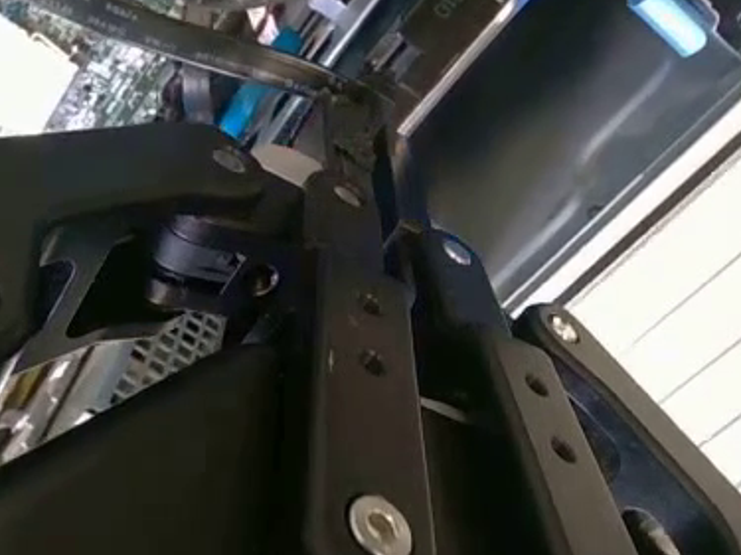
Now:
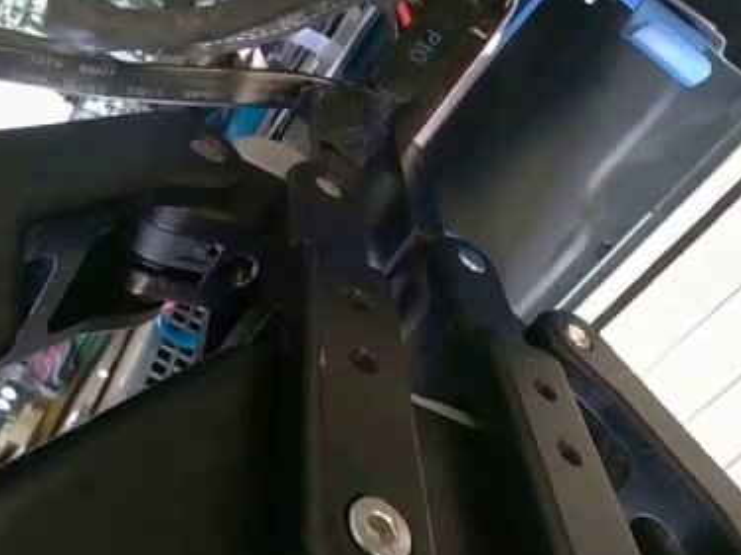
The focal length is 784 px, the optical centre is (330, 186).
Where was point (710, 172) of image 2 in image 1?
[699, 138]
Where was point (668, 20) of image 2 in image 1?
out of view
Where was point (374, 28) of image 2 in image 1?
out of view
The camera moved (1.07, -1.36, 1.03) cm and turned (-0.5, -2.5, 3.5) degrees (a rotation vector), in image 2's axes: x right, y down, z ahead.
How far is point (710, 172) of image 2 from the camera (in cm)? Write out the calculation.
In image 1: (699, 138)
Lens distortion: small
With the camera's turn undone = (699, 138) rotated by (0.5, 2.5, -3.5) degrees = (738, 106)
Parallax in y = 106 − 172 = -66 px
Pixels from centre = 106 − 186 = -80 px
Depth = (focal length × move down − pixels from centre × move ahead) / parallax = (784 × (-1.36) − (-80) × 1.03) / (-66) = (-1066.24 − (-82.4)) / (-66) = -983.84 / (-66) = 14.9 cm
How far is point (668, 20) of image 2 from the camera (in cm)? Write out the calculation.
In image 1: out of view, so can't triangulate
Depth by eye ≈ 14.0 cm
